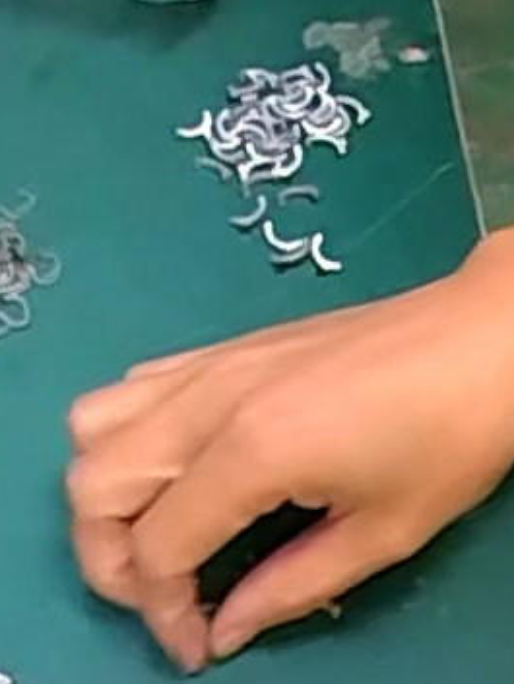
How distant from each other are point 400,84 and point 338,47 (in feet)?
0.092

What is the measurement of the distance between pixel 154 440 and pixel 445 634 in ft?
0.305

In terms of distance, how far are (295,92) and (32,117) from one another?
95mm

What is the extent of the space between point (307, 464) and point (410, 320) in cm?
4.7

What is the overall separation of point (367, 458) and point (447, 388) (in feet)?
0.081

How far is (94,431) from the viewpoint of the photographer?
318mm

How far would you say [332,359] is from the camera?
300 mm

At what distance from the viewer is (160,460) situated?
0.305 metres

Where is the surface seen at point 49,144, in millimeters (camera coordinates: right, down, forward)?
(-73, -69, 439)

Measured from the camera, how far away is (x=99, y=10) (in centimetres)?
46.9

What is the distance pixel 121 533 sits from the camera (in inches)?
12.40

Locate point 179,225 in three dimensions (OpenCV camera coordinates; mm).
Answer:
(-25, -38, 414)

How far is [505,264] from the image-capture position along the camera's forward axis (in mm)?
328

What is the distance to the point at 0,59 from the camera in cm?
46.0

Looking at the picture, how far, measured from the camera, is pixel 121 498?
308mm

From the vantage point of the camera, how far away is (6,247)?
402mm

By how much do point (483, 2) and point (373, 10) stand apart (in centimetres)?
123.2

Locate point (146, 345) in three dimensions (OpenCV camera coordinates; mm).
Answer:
(-33, 1, 385)
